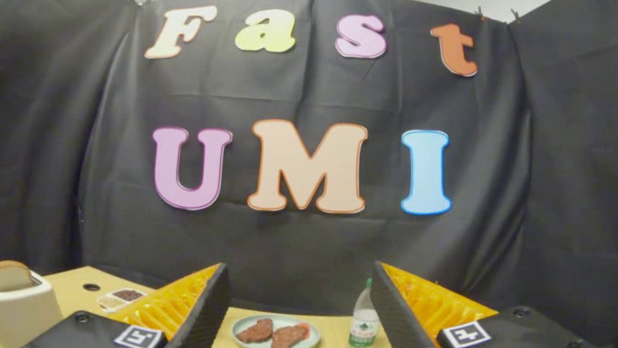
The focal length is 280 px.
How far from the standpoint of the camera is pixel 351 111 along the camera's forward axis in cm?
89.1

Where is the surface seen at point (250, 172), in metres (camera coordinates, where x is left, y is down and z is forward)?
(0.187, -0.004, 0.886)

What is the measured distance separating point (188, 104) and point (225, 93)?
0.497ft

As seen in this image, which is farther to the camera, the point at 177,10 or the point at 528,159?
the point at 177,10

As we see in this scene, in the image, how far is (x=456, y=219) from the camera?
785mm

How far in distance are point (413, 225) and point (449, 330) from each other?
2.643 ft

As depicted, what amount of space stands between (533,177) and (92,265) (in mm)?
1681

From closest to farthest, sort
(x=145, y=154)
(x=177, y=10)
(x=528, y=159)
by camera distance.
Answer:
1. (x=528, y=159)
2. (x=145, y=154)
3. (x=177, y=10)

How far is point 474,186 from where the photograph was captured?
793 millimetres

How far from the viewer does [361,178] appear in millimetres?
856

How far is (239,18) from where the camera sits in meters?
1.000

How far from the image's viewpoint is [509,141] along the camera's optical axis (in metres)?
0.777

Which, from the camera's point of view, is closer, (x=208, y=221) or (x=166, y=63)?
(x=208, y=221)

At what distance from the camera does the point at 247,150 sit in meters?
0.899

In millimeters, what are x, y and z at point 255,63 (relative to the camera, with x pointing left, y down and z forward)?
(197, -462, 946)

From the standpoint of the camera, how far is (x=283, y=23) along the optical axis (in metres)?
0.970

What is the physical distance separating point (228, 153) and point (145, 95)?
49.6cm

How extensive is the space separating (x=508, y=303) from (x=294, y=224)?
0.829 m

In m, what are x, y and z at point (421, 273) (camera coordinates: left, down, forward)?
(-0.345, 0.353, 0.768)

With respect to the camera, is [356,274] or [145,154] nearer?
[356,274]

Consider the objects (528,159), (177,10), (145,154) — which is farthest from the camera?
(177,10)

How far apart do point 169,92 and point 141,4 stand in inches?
33.23

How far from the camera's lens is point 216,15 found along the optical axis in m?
1.016
